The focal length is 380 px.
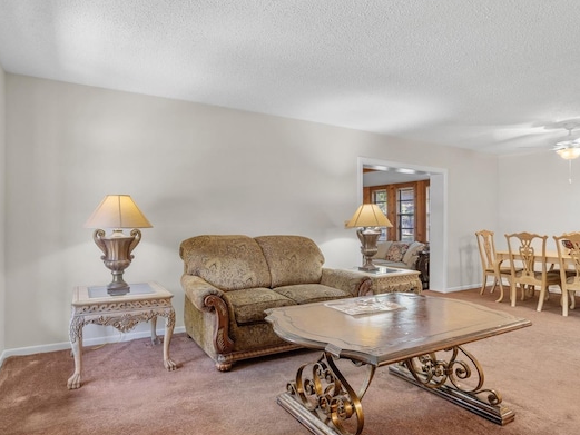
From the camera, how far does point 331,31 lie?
8.45 feet

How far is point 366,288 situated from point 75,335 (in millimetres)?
2364

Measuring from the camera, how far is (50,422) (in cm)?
206

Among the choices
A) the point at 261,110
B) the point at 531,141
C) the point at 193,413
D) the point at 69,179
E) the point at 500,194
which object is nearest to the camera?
the point at 193,413

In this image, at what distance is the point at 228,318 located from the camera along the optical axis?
2808 millimetres

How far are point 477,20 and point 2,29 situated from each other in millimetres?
3078

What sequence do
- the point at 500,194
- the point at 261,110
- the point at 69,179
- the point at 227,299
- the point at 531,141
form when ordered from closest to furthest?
1. the point at 227,299
2. the point at 69,179
3. the point at 261,110
4. the point at 531,141
5. the point at 500,194

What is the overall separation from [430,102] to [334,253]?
2.06 metres

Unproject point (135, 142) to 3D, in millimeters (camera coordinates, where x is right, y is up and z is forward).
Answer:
(-1487, 715, 3625)

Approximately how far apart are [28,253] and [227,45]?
2394 mm

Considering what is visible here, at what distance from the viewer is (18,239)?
3138 millimetres

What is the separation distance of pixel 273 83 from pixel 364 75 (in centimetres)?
81

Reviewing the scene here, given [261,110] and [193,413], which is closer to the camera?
[193,413]

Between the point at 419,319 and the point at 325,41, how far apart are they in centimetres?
197

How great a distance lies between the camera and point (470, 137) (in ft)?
18.1

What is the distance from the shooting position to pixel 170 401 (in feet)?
7.64

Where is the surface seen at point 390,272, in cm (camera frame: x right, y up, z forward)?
(106, -58, 404)

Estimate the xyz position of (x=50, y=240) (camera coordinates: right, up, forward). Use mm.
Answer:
(-2092, -205, 3265)

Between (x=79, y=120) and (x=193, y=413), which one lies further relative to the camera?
(x=79, y=120)

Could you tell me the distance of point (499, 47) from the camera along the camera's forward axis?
281 centimetres

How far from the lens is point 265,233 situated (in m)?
4.34

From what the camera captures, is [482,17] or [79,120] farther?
[79,120]

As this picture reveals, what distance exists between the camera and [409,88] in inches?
142
